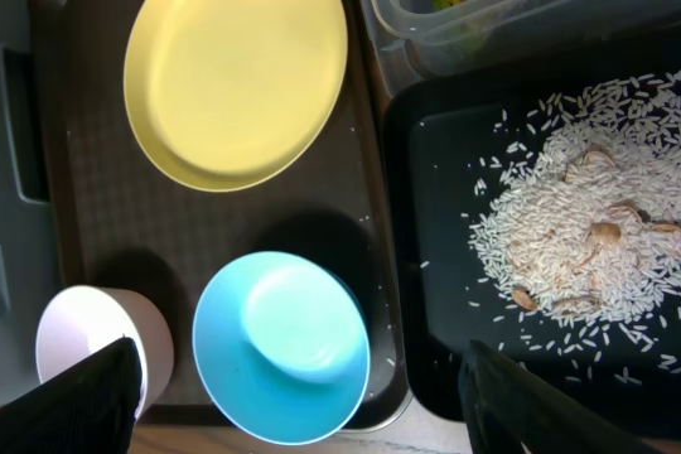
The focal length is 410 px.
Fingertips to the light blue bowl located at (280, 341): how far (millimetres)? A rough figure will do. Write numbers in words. two hundred seven millimetres
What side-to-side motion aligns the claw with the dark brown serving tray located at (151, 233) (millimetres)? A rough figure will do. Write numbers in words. left: one hundred twenty-two millimetres
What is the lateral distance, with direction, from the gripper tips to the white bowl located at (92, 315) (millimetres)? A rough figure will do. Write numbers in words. left: one hundred seventy-two millimetres
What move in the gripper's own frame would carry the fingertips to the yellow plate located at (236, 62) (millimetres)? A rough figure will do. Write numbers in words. left: forty-six millimetres, up: fifty-five millimetres, forward: two hundred sixty millimetres
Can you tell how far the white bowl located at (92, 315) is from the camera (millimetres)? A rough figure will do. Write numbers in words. three hundred forty-three millimetres
